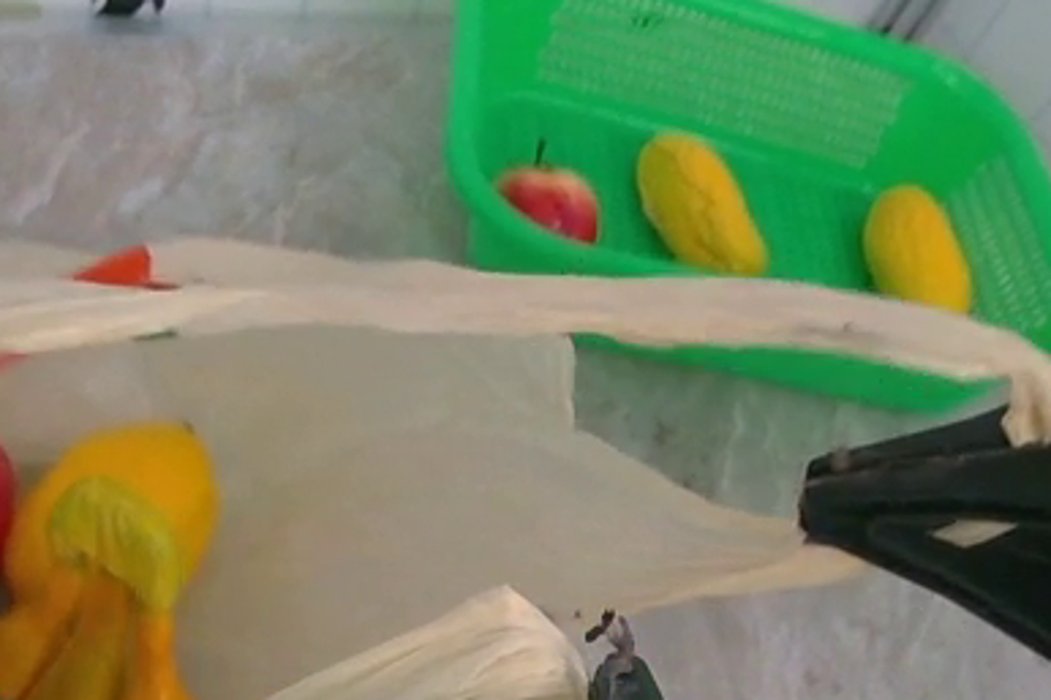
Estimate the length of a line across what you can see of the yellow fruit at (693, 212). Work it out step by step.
Physical size ≈ 5.1 cm
Edges: (659, 232), (738, 188)
Size in pixels = √((738 − 659)² + (232 − 188)²) = 90 px
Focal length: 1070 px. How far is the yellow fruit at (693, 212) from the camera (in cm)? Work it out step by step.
Depth = focal length × physical size / size in pixels = 1070 × 5.1 / 90 = 60.6 cm
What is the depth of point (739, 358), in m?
0.58
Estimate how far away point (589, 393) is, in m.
0.55
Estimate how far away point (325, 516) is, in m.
0.35
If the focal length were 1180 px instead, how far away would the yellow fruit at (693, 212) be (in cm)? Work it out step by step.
Depth = focal length × physical size / size in pixels = 1180 × 5.1 / 90 = 66.9 cm
